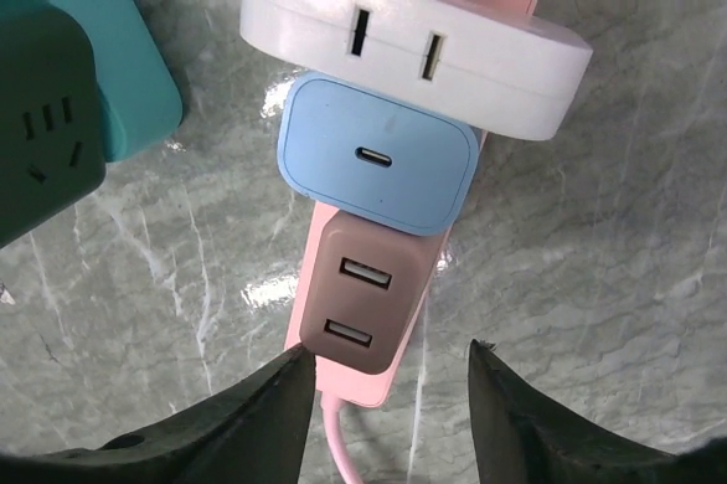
gripper close to the white adapter at 491,68: should it move right or left to line up?
A: right
B: left

A

Identify which of the blue charger at 379,158 and the brownish-pink USB plug at 374,269 is farther from the gripper's fingertips.
A: the blue charger
B: the brownish-pink USB plug

A

Judging by the image, which way, down or up, should the brownish-pink USB plug at 374,269 go to reach the white adapter at 491,68?
A: down
B: up

B

